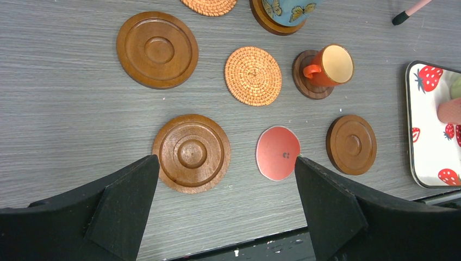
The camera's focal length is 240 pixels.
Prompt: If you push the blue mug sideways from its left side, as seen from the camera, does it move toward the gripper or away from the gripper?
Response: Away from the gripper

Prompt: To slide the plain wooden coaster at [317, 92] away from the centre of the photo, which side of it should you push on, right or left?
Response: Left

